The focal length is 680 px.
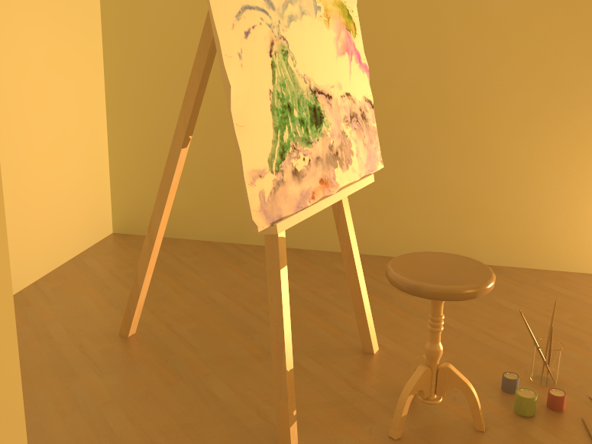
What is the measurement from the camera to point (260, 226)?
1899 mm

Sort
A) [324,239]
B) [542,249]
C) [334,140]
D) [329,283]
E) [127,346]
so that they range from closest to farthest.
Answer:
[334,140] < [127,346] < [329,283] < [542,249] < [324,239]

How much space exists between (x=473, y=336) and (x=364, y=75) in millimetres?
1226

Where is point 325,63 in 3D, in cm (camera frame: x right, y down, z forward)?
(11, -56, 239)

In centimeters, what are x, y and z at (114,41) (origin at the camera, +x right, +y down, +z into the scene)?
(-108, -107, 396)

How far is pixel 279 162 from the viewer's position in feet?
6.72

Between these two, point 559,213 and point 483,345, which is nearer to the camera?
point 483,345

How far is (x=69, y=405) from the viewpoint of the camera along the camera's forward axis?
2387 millimetres

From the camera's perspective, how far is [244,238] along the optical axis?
413 cm

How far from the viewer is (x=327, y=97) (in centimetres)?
238

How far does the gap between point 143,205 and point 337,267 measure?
1.31 m

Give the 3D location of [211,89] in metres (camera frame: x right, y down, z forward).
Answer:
(-0.49, -0.77, 3.92)

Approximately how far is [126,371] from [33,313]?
759 millimetres

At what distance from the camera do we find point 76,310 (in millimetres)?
3156

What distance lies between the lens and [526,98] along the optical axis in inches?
141

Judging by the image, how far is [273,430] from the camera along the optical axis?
7.44ft

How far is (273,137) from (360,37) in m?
0.88

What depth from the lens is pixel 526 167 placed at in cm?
368

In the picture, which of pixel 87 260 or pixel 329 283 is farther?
pixel 87 260

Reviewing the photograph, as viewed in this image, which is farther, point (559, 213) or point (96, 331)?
point (559, 213)

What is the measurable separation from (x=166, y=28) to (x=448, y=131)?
1710 mm

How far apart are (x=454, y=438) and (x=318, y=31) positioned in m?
1.45

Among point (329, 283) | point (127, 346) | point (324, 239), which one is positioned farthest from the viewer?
point (324, 239)
